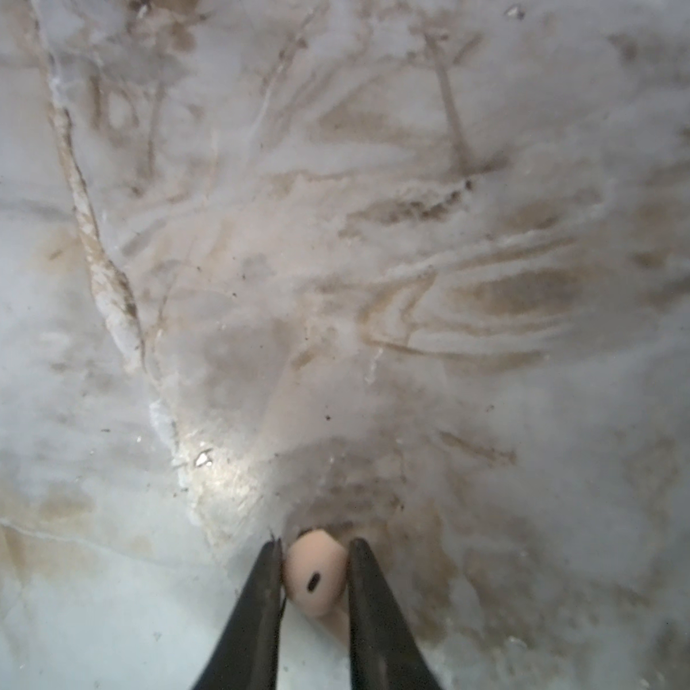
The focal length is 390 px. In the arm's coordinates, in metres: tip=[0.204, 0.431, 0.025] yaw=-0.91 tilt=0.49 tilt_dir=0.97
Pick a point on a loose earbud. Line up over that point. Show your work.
Loose earbud: at (313, 577)
Spot straight below the gripper: (311, 561)
Offset right in the image ≈ 0.001 m
Offset up in the image ≈ -0.002 m
Image right, in the arm's axes = (cos(yaw), sin(yaw)) = (cos(-0.91), sin(-0.91)) = (0.614, -0.790)
Image up, in the arm's axes = (-sin(yaw), cos(yaw)) = (0.790, 0.614)
Move = offset right * image right + offset up * image up = 0.001 * (0.614, -0.790) + (-0.002) * (0.790, 0.614) = (-0.001, -0.002) m
Target = tip + move = (0.204, 0.431) + (-0.001, -0.002) = (0.203, 0.429) m
Length of the move = sqrt((-0.001)^2 + (-0.002)^2) = 0.002 m
Lined up before the move (within 0.02 m)? 0.002 < 0.02, so yes
